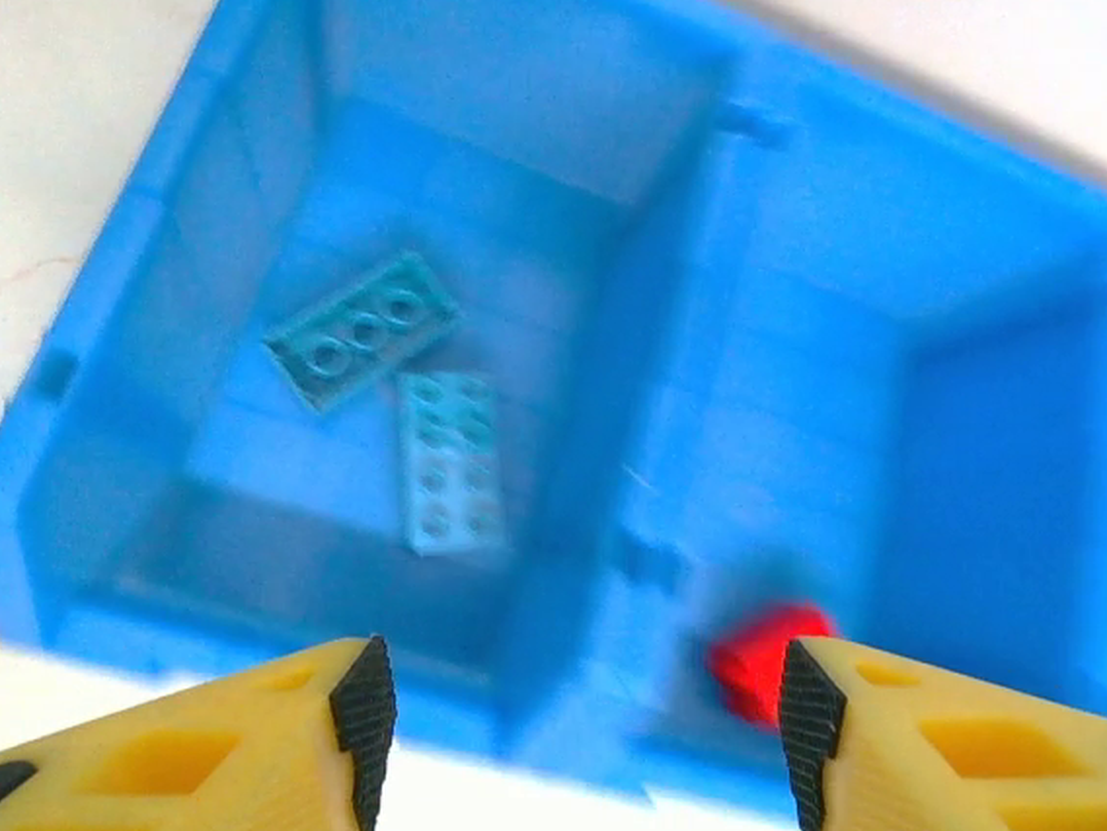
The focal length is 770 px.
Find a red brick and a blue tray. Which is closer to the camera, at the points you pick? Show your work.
Red brick: pixel (757, 656), depth ≈ 28.2 cm
Blue tray: pixel (84, 490), depth ≈ 19.3 cm
Compare the depths: 19.3 < 28.2
Closer to the camera: blue tray
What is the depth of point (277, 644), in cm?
22.5
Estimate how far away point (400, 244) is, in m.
0.31
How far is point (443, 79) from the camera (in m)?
0.29
